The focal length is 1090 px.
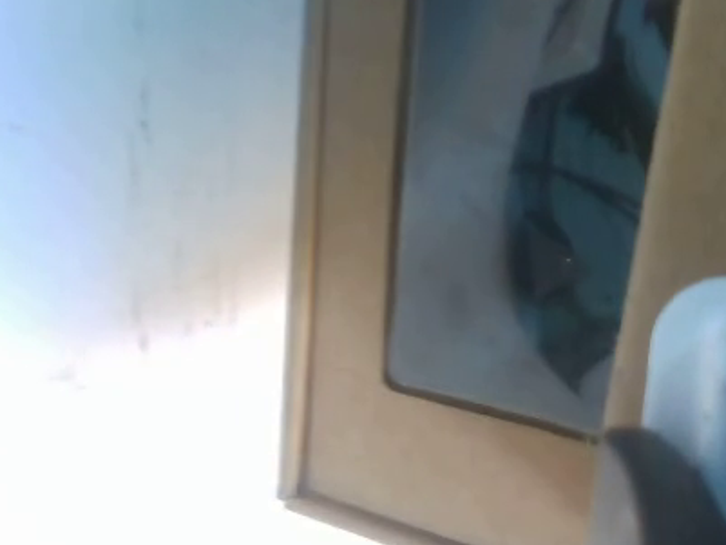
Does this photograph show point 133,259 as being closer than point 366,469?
Yes

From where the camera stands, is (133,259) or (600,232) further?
(600,232)

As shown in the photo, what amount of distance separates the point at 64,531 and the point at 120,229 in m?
0.075

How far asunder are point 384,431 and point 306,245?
2.64 inches

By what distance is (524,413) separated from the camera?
340mm

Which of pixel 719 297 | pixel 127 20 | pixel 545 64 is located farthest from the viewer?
pixel 545 64

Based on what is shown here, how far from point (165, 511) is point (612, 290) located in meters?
0.144

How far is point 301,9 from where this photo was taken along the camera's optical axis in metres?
0.320

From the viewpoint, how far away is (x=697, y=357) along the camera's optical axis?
0.109 m

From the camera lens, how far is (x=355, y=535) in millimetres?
368

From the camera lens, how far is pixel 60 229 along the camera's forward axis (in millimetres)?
239

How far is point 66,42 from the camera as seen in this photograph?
9.03 inches

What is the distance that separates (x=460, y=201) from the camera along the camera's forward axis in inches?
13.25

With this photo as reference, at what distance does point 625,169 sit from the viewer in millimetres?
318

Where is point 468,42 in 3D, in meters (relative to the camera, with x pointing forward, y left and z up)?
(0.324, -0.031, 0.067)

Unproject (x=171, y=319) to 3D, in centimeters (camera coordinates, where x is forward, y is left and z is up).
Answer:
(28.7, 5.1, -1.3)

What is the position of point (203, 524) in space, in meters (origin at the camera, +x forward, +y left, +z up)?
(0.324, 0.048, -0.075)

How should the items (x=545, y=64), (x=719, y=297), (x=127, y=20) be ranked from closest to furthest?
(x=719, y=297)
(x=127, y=20)
(x=545, y=64)

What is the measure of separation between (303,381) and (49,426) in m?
0.128

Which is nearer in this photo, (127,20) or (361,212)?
(127,20)

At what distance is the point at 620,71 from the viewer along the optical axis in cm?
31.3

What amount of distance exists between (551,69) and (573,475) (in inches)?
4.78

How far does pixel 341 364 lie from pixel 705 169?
0.842ft
